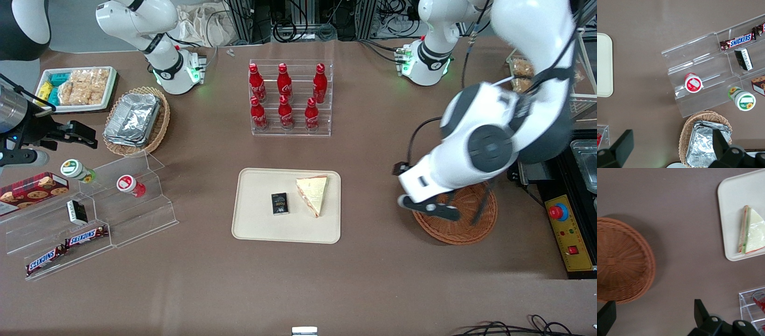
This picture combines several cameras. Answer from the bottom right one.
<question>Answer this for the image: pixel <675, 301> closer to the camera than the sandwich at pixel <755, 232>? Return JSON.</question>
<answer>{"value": false}</answer>
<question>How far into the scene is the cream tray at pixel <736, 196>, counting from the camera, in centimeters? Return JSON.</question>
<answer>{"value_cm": 42.4}</answer>
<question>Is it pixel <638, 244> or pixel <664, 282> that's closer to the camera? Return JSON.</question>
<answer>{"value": "pixel <638, 244>"}</answer>
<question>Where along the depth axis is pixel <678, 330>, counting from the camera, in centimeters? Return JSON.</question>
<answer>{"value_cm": 59.2}</answer>
